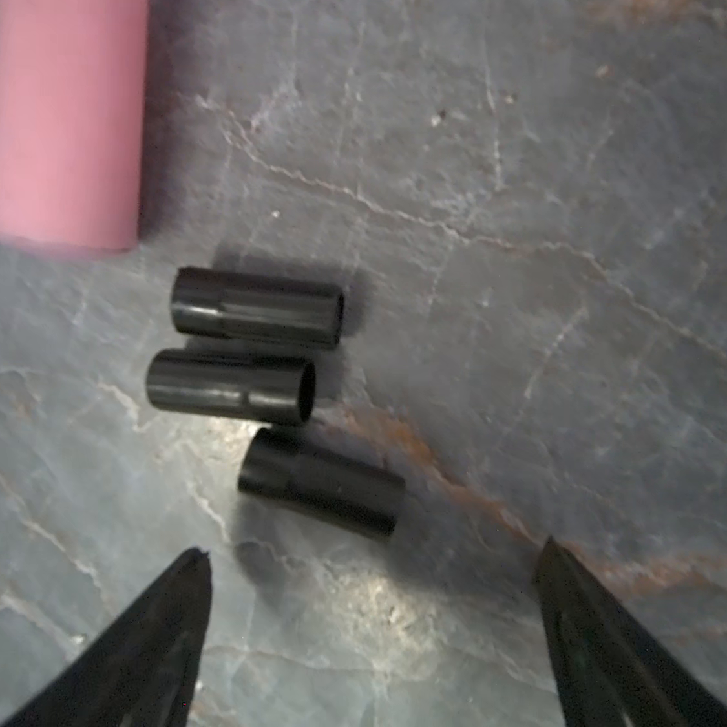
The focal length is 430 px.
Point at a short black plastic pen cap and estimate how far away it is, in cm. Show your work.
Location: (322, 483)
Edges: (245, 456), (400, 510)
Apparent span = sqrt((400 - 245)**2 + (510 - 456)**2) = 164 px
Physical span ~ 3.4 cm
Depth = focal length * physical span / apparent span = 430 * 3.4 / 164 = 8.9 cm
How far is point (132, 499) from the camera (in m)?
0.106
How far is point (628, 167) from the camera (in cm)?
8.7
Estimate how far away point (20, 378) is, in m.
0.107
